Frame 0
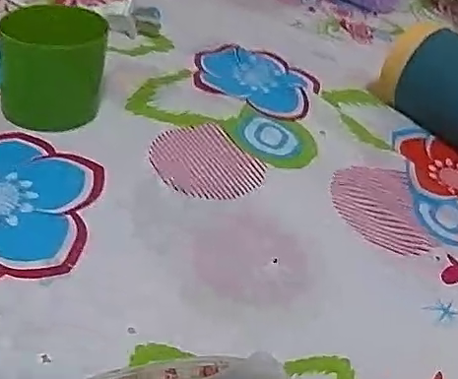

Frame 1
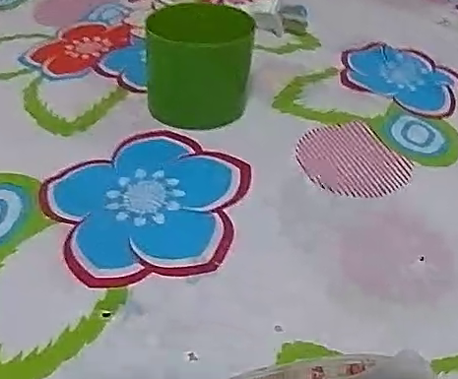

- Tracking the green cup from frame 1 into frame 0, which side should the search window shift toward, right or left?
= left
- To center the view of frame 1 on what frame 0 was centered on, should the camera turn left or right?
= right
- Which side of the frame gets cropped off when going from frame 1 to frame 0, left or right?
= left
